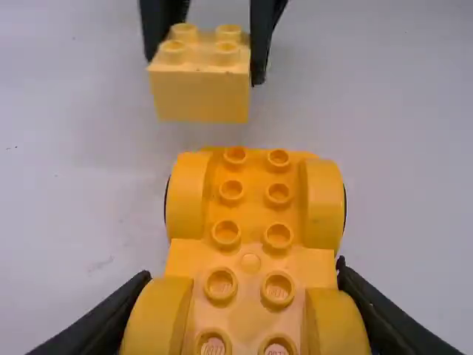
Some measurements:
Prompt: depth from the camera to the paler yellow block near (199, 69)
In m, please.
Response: 0.088

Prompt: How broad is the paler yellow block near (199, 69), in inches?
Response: 1.2

